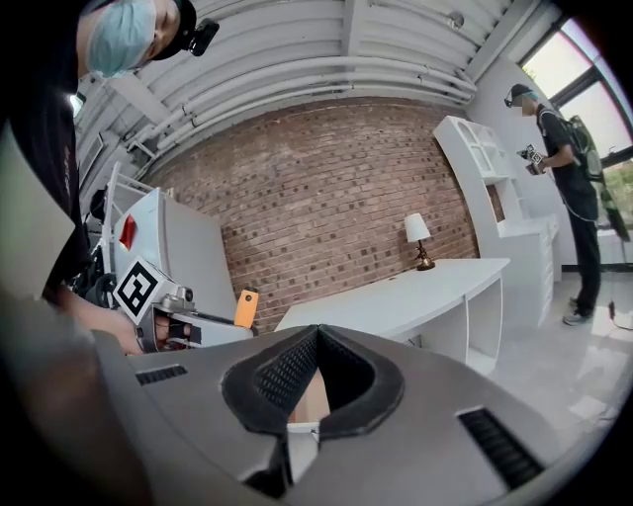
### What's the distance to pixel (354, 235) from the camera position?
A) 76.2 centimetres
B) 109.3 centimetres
B

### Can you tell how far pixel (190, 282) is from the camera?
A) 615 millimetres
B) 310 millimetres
A

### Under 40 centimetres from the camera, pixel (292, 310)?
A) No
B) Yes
A

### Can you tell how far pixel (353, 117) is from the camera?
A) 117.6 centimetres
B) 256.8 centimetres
A

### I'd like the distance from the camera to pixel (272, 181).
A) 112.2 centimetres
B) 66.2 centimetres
A

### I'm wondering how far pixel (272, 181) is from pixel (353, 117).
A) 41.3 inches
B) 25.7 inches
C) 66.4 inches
A

